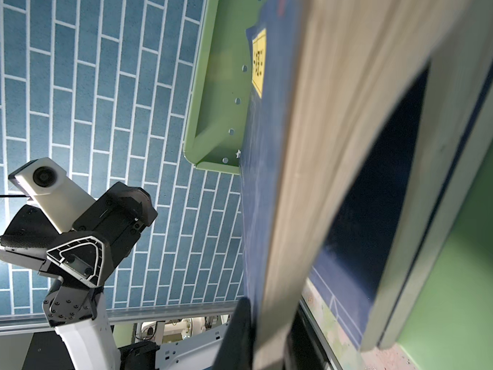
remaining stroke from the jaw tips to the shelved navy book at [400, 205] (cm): 1
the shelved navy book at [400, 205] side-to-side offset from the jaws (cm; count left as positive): -5
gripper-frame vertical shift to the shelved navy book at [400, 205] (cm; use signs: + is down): -4
